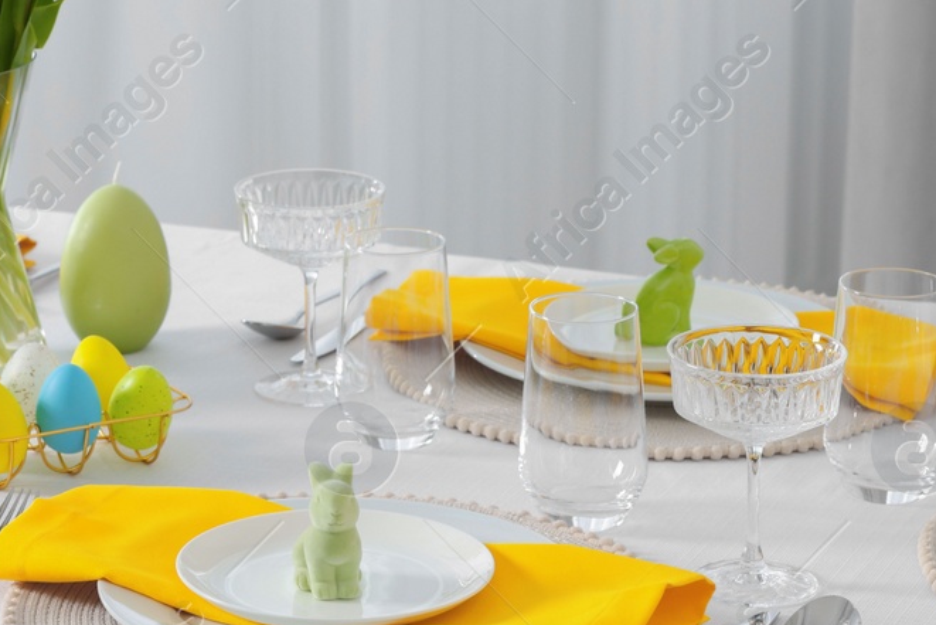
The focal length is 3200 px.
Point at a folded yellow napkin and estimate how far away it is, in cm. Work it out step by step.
Position in the image: (500, 617)
Edge pixels: (12, 529), (698, 624)
Size in the image = sqrt((698 - 12)**2 + (624 - 529)**2) = 693 px
True size ~ 38.5 cm
Depth = focal length * true size / size in the image = 3200 * 38.5 / 693 = 177.8 cm
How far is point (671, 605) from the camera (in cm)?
175.8
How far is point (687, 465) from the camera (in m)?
2.02
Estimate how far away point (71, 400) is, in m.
2.02
